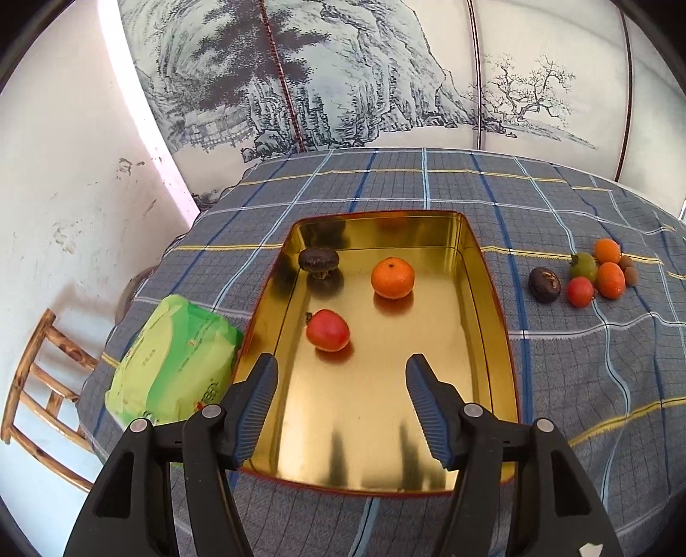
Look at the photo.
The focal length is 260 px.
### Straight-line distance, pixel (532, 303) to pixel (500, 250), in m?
~0.076m

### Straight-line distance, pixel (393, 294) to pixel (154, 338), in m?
~0.205m

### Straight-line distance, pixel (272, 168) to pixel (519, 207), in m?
~0.512m

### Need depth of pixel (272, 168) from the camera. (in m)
~0.551m

